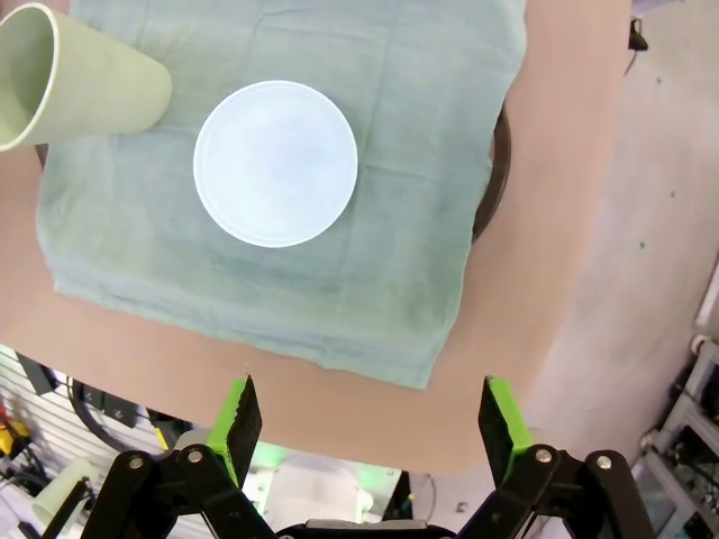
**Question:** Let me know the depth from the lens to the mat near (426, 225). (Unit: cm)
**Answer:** 31.8

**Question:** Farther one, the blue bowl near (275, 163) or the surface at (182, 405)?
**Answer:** surface at (182, 405)

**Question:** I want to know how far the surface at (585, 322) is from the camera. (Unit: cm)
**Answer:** 133.1

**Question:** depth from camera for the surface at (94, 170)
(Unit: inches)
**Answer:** 12.2

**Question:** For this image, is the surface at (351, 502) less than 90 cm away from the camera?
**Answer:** yes

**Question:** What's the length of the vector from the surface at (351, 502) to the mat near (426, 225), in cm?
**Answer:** 43.2

